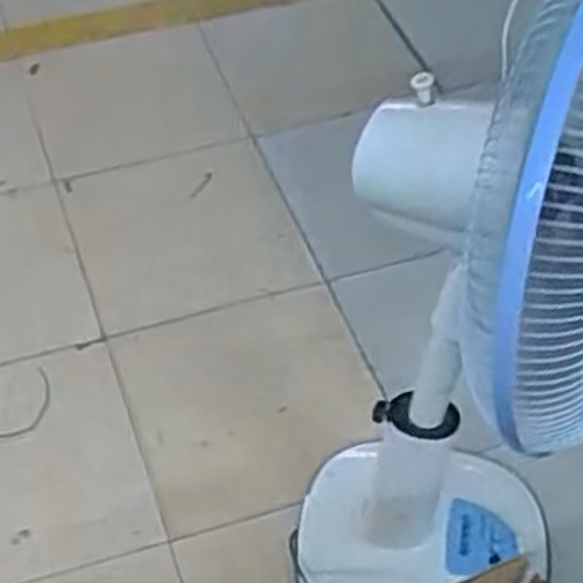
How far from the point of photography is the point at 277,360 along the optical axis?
1.59m

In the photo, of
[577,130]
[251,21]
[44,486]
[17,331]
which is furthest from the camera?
[251,21]

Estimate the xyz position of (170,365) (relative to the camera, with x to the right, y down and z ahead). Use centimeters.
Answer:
(-19.7, 12.1, 156.7)

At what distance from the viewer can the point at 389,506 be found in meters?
1.24

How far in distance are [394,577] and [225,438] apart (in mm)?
345

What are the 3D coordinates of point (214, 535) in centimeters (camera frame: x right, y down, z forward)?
(-11.3, 35.8, 139.1)

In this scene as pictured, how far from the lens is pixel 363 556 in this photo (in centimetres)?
128.3

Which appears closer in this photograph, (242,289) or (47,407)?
(47,407)

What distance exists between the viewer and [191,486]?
143.3 centimetres

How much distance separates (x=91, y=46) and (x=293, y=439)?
3.450 ft

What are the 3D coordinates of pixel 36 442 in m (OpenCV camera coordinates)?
(-0.401, 0.237, 1.479)

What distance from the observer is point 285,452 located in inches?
57.15

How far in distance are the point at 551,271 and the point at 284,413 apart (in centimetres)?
88.6

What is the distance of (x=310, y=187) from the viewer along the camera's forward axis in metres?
1.80

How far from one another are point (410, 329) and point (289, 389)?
0.29 meters

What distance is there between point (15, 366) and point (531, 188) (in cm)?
111.8

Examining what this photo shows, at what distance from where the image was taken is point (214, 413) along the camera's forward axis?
1.50 m

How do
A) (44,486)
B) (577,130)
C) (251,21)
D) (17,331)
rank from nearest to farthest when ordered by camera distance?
1. (577,130)
2. (44,486)
3. (17,331)
4. (251,21)

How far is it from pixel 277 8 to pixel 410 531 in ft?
4.10

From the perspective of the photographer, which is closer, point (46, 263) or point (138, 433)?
point (138, 433)

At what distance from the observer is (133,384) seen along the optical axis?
1.54 metres

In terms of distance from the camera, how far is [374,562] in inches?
50.60
